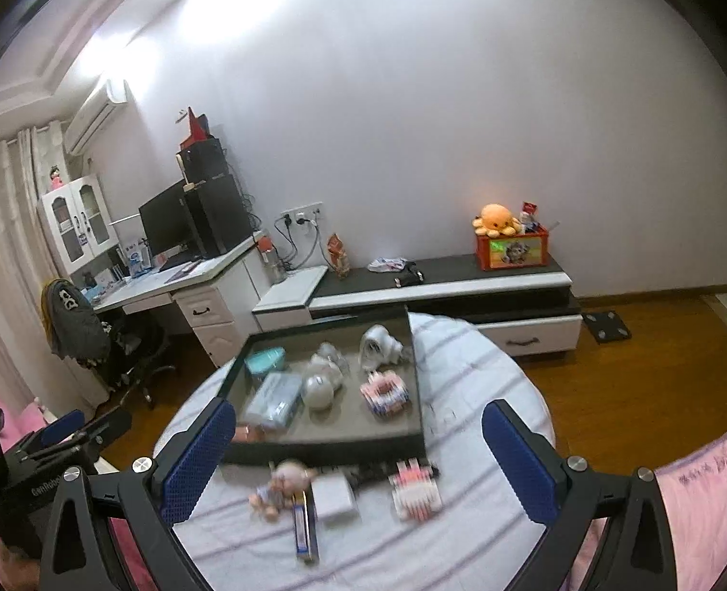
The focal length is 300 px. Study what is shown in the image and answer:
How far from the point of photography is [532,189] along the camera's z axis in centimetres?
122.8

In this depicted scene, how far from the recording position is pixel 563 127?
1.026 m

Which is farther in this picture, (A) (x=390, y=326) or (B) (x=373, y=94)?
(B) (x=373, y=94)

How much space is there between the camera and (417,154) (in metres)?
1.272

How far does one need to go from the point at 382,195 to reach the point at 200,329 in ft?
3.668

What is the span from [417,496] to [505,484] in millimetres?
91

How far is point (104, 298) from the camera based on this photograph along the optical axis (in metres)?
1.613

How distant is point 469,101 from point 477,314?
38.64 inches

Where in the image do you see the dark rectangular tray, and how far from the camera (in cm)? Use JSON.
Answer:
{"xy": [324, 453], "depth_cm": 27.7}

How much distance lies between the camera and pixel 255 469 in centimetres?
30.6

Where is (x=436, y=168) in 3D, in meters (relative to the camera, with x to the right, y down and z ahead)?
(0.345, -0.610, 1.288)

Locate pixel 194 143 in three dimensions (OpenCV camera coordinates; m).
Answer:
(-0.794, -0.747, 1.114)

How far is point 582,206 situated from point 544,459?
5.448 ft

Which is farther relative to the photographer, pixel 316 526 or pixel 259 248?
pixel 259 248

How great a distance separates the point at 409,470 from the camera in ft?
0.821

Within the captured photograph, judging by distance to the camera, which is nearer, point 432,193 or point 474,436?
point 474,436

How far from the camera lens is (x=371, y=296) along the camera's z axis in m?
1.286

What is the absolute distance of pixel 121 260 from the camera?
1.889 metres

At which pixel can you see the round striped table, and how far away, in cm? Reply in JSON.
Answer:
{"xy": [482, 374], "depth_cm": 36.3}
